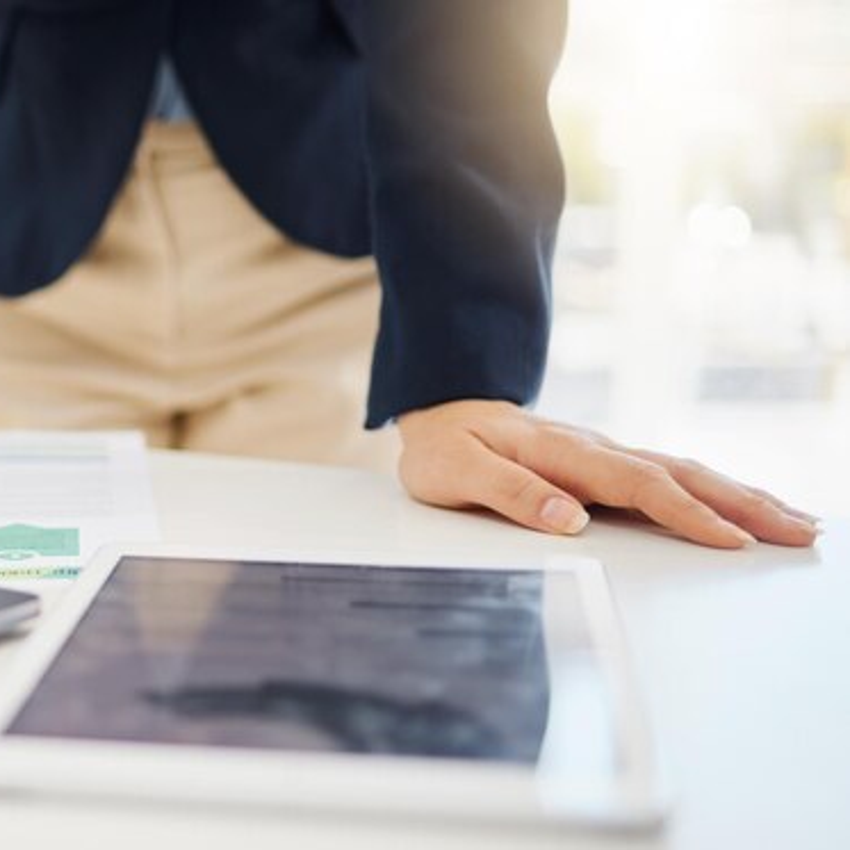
The digital tablet is how far from the camera, in centimeters?
=> 66.1
